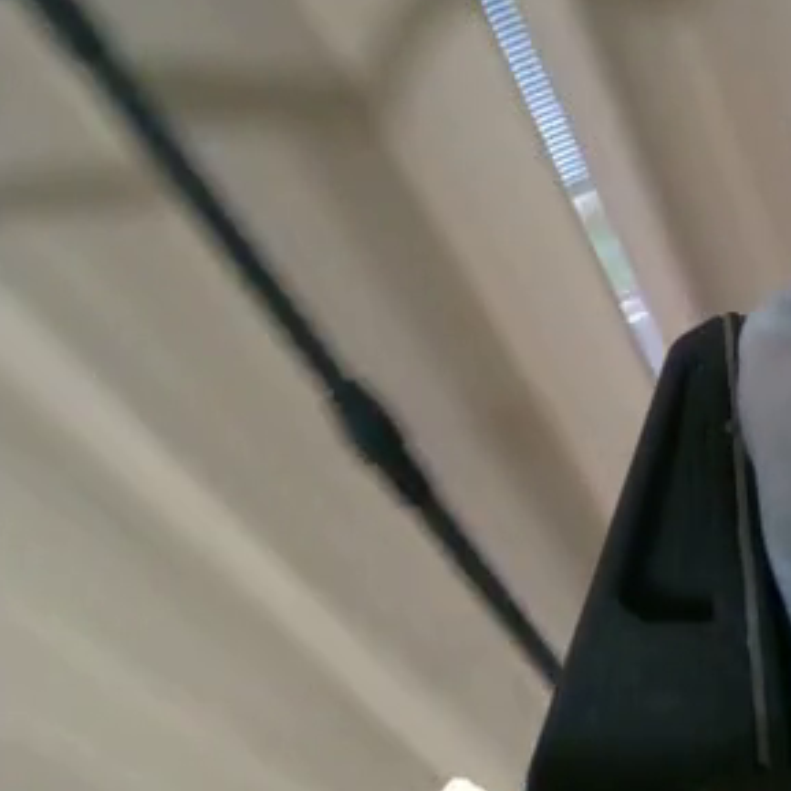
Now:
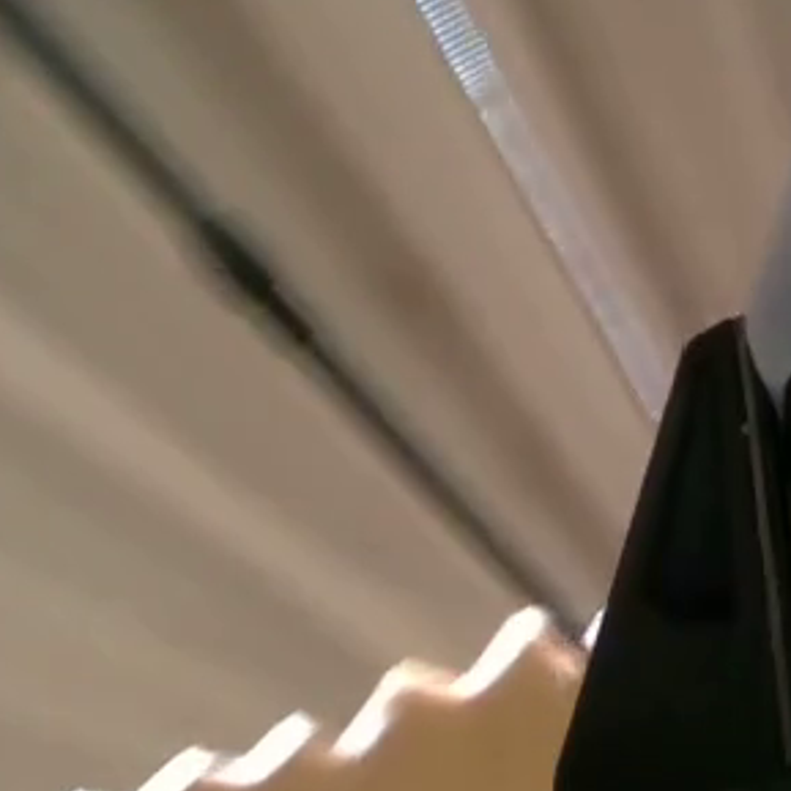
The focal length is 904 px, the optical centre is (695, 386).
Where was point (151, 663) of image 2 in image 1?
[221, 749]
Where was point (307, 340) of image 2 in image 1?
[423, 496]
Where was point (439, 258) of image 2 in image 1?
[547, 399]
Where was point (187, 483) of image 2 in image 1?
[283, 587]
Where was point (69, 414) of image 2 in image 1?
[188, 516]
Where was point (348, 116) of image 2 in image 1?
[481, 269]
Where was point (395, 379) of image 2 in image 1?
[491, 508]
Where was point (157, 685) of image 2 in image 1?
[223, 770]
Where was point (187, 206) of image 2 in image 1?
[332, 374]
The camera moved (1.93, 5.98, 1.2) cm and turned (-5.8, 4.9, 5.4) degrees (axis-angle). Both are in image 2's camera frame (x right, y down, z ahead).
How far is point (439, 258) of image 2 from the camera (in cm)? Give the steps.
Match in image 1: (547, 399)
Lens distortion: small
With the camera's turn undone = (547, 399) rotated by (5.8, -4.9, -5.4) degrees = (463, 325)
Disparity in y = 325 - 258 = 67 px
Pixels from centre = 325 - 386 = -61 px
Depth = (focal length * move down - pixels from centre * move ahead) / disparity = (904 * 5.98 - (-61) * 1.2) / 67 = (5405.92 - (-73.2)) / 67 = 5479.12 / 67 = 81.8 cm
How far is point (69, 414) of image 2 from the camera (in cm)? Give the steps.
Match in image 1: (188, 516)
Lens distortion: small
With the camera's turn undone = (188, 516) rotated by (5.8, -4.9, -5.4) degrees = (99, 481)
Disparity in y = 481 - 414 = 67 px
Pixels from centre = 481 - 386 = 95 px
Depth = (focal length * move down - pixels from centre * move ahead) / disparity = (904 * 5.98 - 95 * 1.2) / 67 = (5405.92 - 114) / 67 = 5291.92 / 67 = 79.0 cm
